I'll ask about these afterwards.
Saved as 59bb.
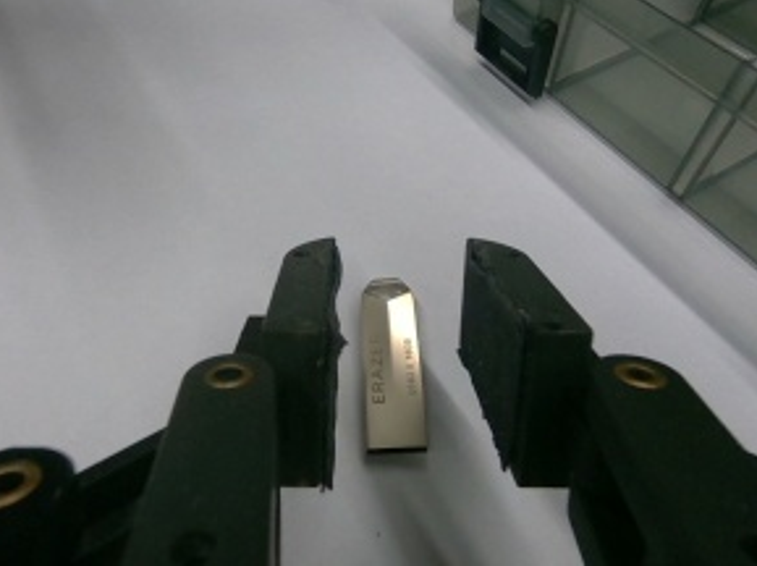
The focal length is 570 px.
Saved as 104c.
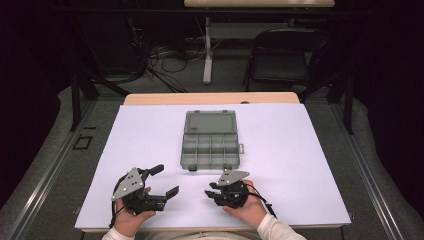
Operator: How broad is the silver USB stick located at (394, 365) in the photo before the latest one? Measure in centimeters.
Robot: I'd put it at 1.2 centimetres.
